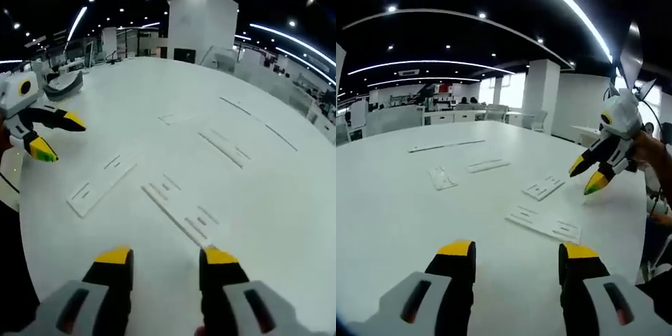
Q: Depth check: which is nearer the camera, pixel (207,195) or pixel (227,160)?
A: Looks like pixel (207,195).
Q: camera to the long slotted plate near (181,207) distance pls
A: Depth: 164 millimeters.
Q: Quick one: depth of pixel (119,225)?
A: Pixel (119,225) sits about 145 millimeters away.
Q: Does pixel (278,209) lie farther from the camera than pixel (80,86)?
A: no
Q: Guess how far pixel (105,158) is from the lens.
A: I'd estimate 210 millimeters.
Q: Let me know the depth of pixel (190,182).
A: About 190 millimeters.
